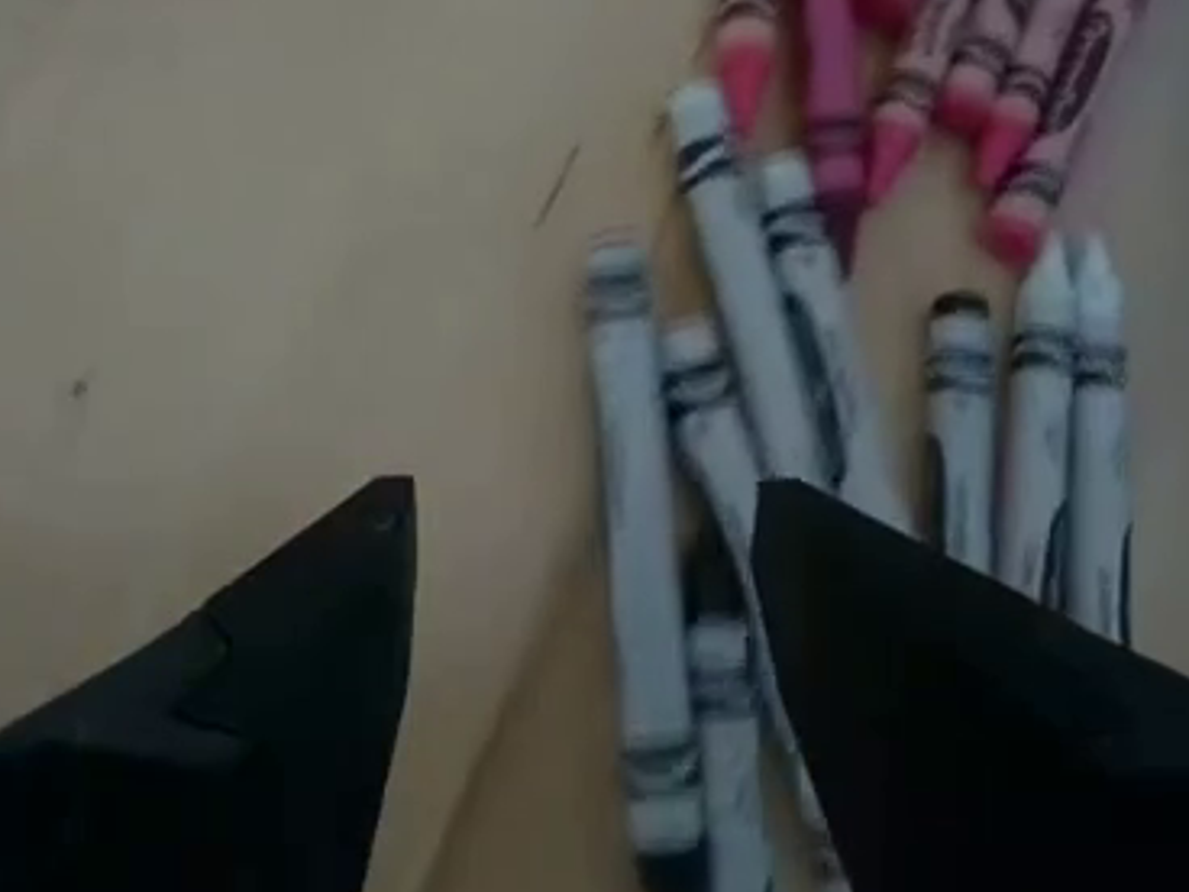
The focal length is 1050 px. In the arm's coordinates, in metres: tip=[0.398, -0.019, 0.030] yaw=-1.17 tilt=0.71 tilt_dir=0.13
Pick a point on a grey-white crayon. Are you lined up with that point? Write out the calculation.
Grey-white crayon: at (660, 744)
Where the gripper would land if lowered straight down: (524, 568)
Gap right in the picture ≈ 0.017 m
Gap up in the picture ≈ -0.021 m
Picture right, in the arm's axes = (cos(yaw), sin(yaw)) = (cos(-1.17), sin(-1.17)) = (0.390, -0.921)
Picture up, in the arm's axes = (-sin(yaw), cos(yaw)) = (0.921, 0.390)
Move = gap right × picture right + gap up × picture up = 0.017 × (0.390, -0.921) + (-0.021) × (0.921, 0.390) = (-0.013, -0.024) m
Target = tip + move = (0.398, -0.019) + (-0.013, -0.024) = (0.385, -0.043) m
Distance to move = √((-0.013)² + (-0.024)²) = 0.027 m
Lined up (within 0.02 m)? 0.027 ≥ 0.02, so no
